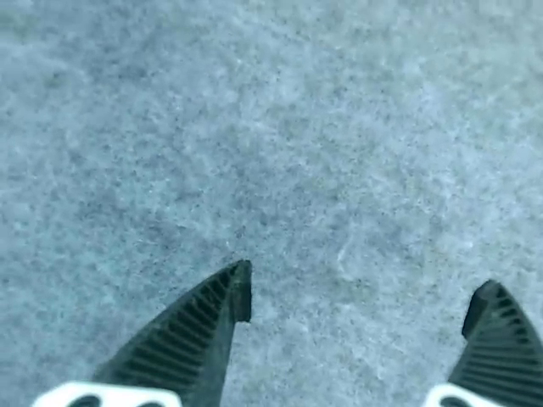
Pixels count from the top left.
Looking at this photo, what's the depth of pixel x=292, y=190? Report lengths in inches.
5.5 in.
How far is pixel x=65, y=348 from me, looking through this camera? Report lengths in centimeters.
12.9 cm.
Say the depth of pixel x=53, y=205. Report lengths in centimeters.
13.7 cm.
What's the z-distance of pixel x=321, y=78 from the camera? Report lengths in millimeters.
148 mm.
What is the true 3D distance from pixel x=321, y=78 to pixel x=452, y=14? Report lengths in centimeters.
6.1 cm.
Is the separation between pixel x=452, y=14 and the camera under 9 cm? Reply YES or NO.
NO.
